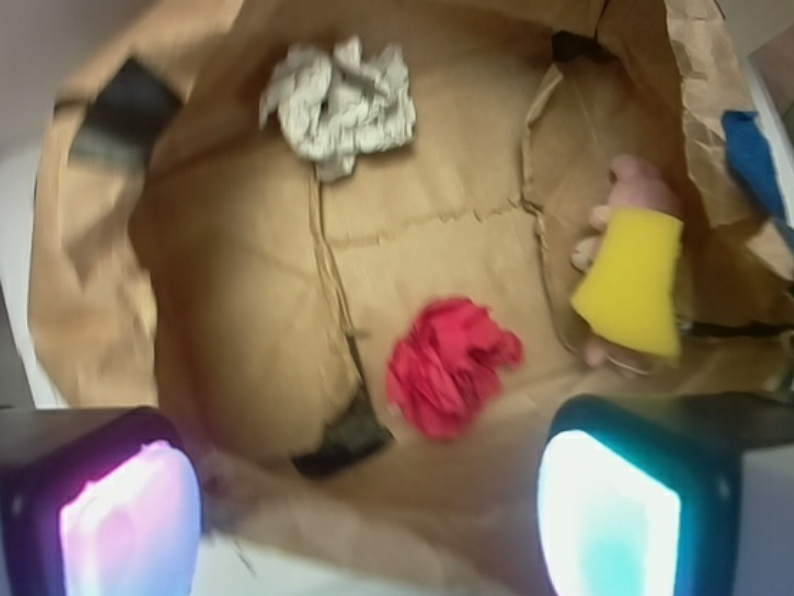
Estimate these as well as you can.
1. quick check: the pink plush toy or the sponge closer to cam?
the sponge
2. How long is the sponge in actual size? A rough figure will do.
around 0.05 m
